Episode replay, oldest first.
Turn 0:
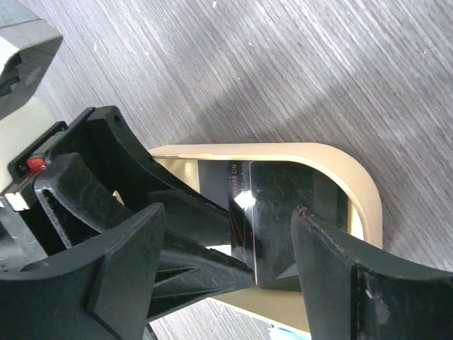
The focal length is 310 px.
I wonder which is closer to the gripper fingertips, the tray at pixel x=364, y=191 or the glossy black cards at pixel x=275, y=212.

the glossy black cards

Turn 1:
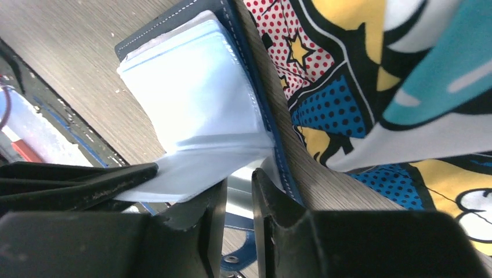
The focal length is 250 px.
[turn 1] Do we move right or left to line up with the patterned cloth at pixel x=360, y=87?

right

